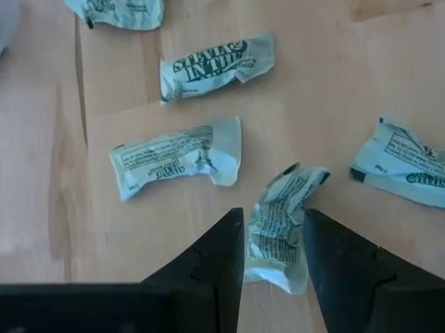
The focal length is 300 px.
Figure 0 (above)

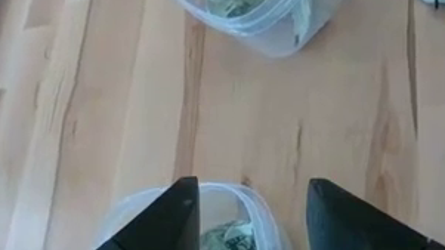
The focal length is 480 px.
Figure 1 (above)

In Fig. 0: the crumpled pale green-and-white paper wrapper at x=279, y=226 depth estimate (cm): 11.1
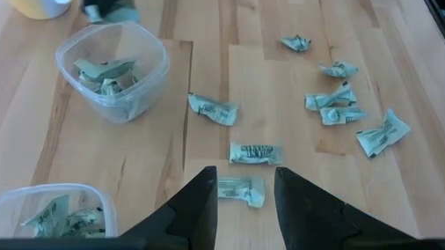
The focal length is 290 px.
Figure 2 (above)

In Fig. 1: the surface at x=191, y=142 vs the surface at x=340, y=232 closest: surface at x=340, y=232
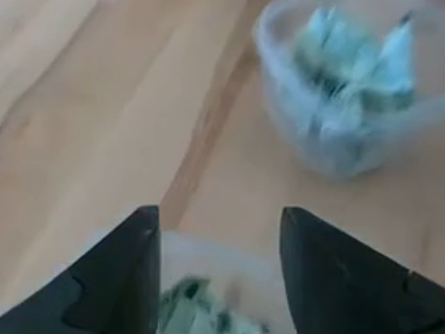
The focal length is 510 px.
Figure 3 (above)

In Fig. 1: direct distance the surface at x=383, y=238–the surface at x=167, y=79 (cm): 23.7
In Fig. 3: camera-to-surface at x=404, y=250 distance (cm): 23.2
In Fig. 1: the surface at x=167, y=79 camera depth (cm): 30.1
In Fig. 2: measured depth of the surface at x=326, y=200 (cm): 7.7
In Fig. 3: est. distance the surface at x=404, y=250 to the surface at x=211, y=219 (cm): 8.6
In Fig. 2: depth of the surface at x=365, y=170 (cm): 28.7
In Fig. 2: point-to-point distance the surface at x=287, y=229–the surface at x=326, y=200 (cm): 2.0
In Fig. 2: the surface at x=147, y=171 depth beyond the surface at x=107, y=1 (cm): 6.2
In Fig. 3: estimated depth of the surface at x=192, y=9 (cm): 31.3
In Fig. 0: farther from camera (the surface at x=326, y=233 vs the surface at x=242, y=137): surface at x=242, y=137
